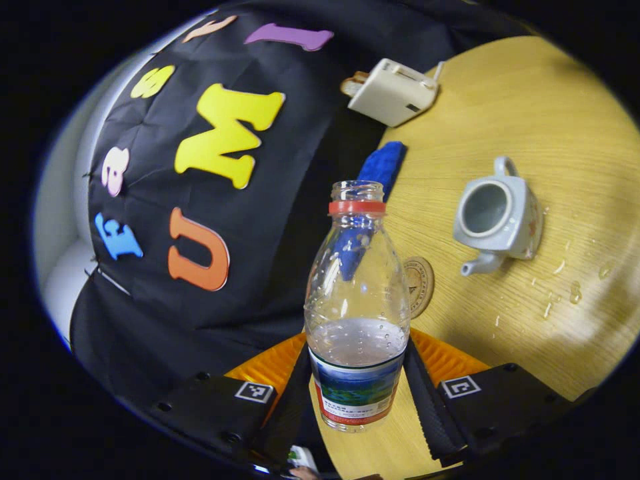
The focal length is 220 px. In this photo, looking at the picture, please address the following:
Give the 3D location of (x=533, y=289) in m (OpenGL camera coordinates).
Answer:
(0.157, -0.043, -0.093)

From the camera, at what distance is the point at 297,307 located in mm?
725

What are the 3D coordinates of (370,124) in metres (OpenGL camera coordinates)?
(0.131, 0.390, -0.527)

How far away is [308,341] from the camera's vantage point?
0.343ft

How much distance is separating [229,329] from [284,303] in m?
0.298

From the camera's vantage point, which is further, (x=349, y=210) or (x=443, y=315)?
(x=443, y=315)

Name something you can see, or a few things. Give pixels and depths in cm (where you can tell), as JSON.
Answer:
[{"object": "blue cloth", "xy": [382, 166]}, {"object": "worktop", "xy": [573, 166]}, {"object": "counter", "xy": [573, 134]}, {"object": "toaster", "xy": [391, 91], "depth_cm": 30.7}, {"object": "lidless teapot", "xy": [497, 216]}, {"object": "coaster", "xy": [418, 285]}]

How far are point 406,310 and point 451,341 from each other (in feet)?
0.396

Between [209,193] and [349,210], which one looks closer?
[349,210]

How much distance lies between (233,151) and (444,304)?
65.0cm

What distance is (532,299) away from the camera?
9.1 centimetres

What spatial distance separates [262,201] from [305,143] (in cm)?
22.1

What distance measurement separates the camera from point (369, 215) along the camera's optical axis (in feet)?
0.325

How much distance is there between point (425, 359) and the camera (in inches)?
3.34

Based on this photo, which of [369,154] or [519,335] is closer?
[519,335]

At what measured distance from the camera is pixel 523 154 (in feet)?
0.411

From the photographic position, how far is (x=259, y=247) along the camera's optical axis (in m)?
0.635

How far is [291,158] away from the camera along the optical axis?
1.811ft
